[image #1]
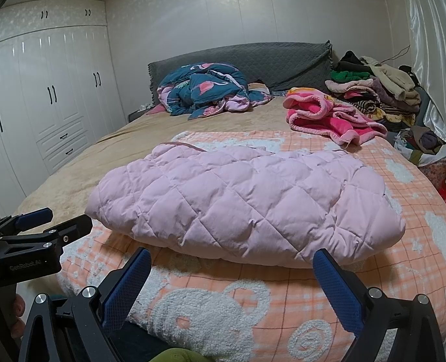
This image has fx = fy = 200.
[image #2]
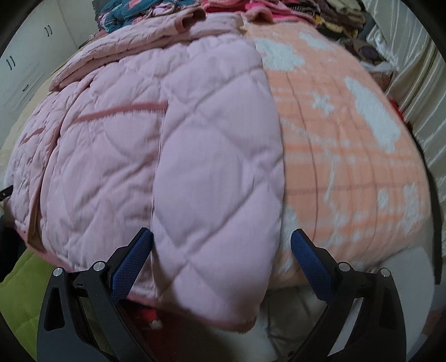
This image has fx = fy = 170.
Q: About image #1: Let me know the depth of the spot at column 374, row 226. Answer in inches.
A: 7.7 inches
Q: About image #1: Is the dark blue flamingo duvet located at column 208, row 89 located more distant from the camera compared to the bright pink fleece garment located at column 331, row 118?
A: Yes
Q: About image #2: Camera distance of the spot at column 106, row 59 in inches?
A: 8.7 inches
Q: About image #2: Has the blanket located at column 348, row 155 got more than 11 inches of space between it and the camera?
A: No
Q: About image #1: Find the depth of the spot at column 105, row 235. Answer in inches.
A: 15.7 inches
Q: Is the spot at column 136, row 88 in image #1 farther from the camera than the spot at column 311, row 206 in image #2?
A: Yes
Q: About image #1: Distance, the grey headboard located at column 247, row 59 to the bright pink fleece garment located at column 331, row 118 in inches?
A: 61.2 inches
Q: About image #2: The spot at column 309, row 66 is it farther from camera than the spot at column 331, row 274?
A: Yes
